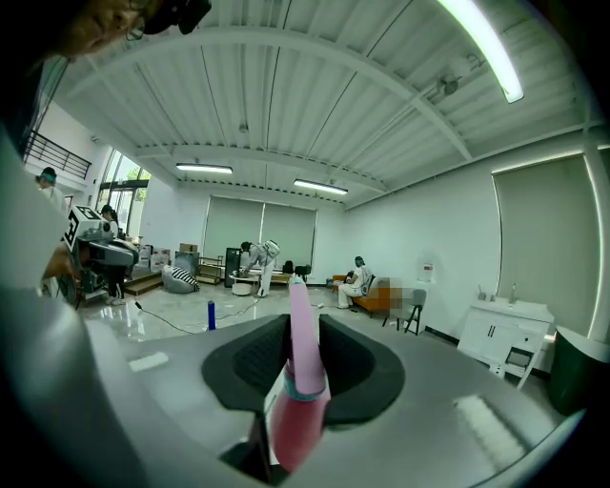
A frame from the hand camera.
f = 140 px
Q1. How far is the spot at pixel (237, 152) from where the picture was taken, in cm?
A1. 231 centimeters.

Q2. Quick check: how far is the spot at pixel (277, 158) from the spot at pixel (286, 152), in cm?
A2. 19 centimeters.

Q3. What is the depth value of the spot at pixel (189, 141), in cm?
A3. 195 centimeters.

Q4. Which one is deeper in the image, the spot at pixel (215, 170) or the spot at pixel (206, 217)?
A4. The spot at pixel (206, 217).

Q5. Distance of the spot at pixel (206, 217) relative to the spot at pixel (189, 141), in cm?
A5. 256 centimeters.

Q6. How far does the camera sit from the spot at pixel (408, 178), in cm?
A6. 247 centimeters.

